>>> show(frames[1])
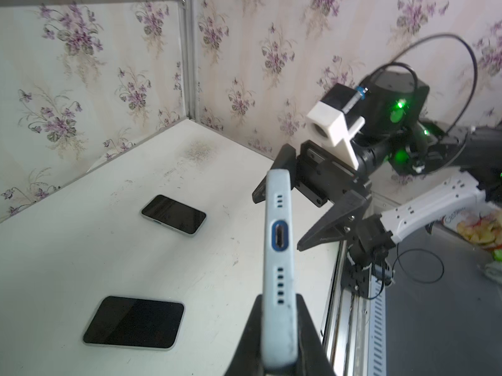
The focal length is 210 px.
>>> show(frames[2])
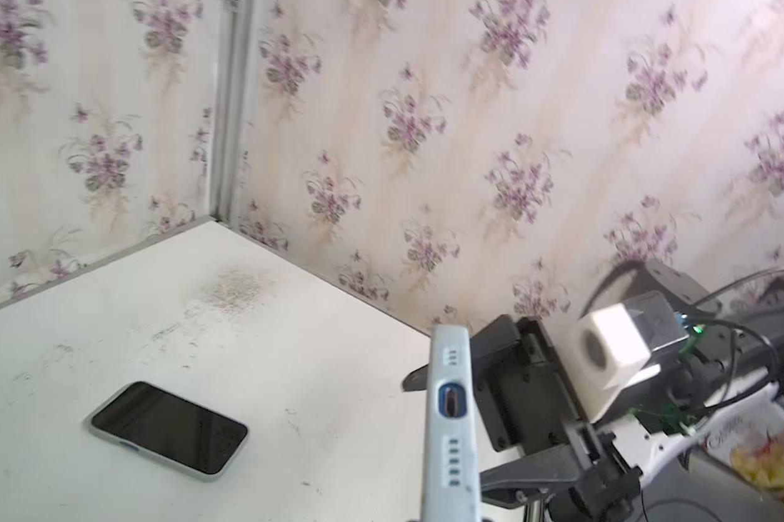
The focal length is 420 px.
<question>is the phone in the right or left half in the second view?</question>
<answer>left</answer>
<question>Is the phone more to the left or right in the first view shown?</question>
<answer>left</answer>
